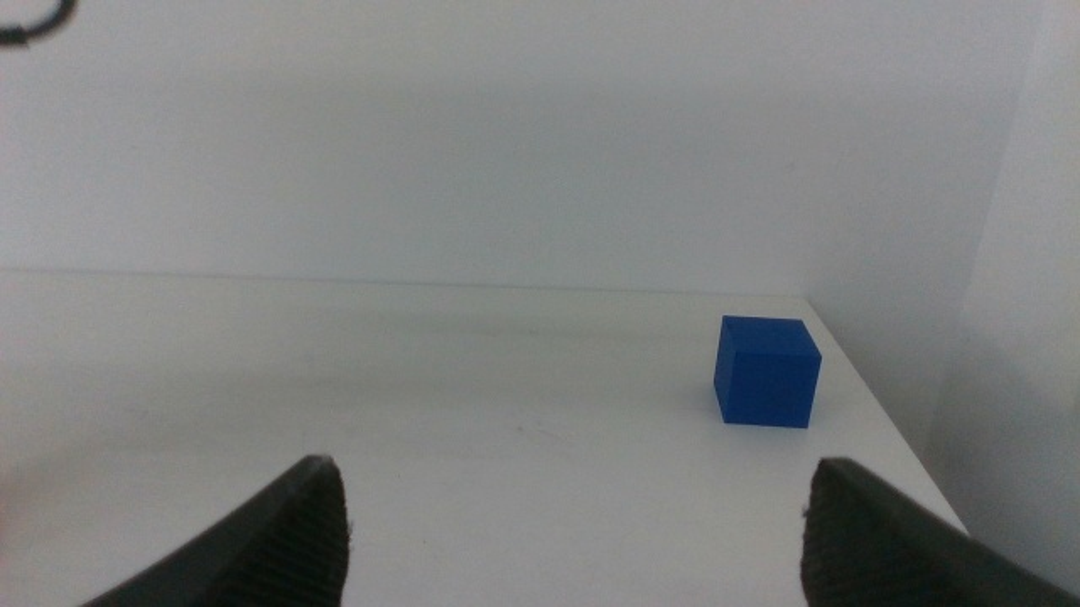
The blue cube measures 0.062m across.
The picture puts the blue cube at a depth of 0.468m.
